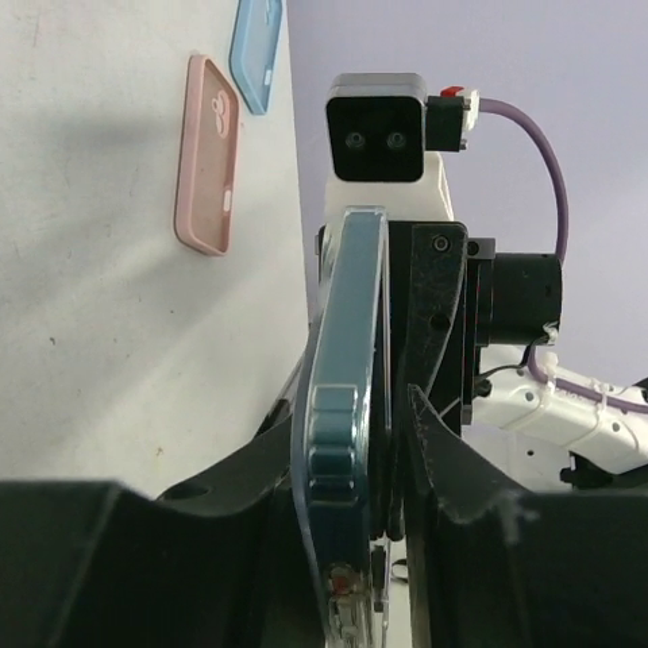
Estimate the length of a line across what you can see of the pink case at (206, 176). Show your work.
Actual size ≈ 15.5 cm
Endpoints: (200, 251), (215, 66)
Size in pixels = √((215 - 200)² + (251 - 66)²) = 186 px
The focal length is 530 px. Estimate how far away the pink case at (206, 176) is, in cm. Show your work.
Distance = focal length × actual size / size in pixels = 530 × 15.5 / 186 = 44.2 cm
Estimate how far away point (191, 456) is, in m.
0.439
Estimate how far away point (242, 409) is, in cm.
54.7
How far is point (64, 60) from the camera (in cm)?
27.5
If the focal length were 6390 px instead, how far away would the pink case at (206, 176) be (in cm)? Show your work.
Distance = focal length × actual size / size in pixels = 6390 × 15.5 / 186 = 532.5 cm
